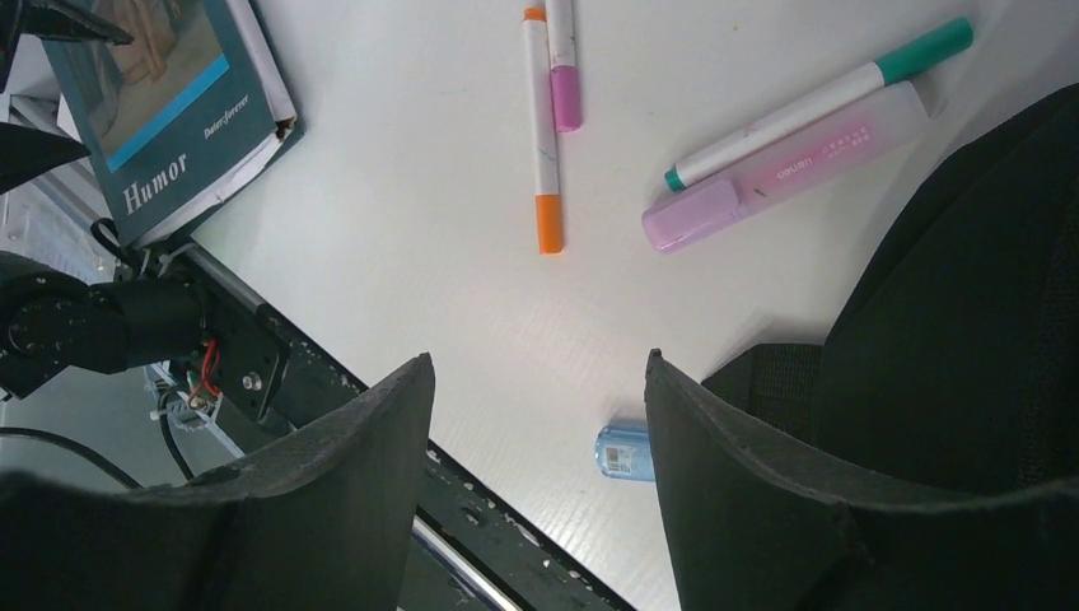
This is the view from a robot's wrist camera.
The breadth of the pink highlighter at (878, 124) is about 0.023 m.
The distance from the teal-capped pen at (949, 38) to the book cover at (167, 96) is 0.436 m.
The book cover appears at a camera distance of 0.363 m.
